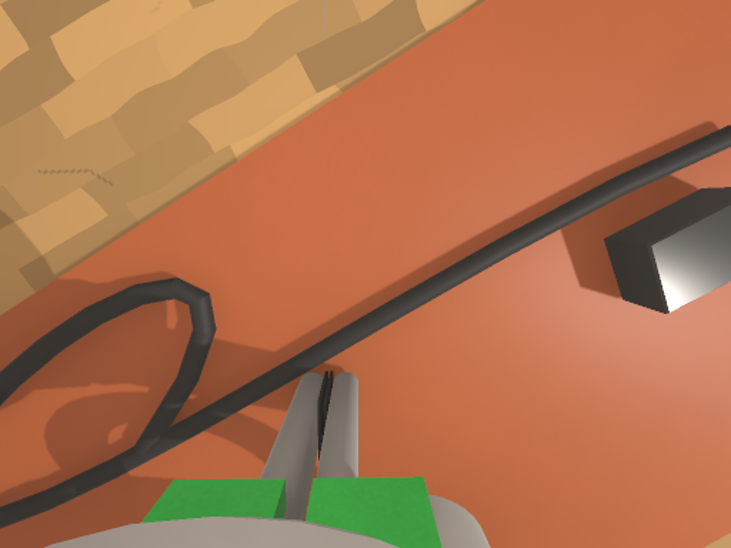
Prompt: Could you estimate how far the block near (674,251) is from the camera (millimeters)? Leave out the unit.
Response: 87

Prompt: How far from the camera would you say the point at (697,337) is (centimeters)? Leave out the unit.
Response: 11.3

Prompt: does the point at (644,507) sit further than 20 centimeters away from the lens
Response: no

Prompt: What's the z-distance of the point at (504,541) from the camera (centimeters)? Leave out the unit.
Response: 12.6

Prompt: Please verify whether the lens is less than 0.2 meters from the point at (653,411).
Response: yes

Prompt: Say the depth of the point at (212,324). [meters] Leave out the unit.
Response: 0.091

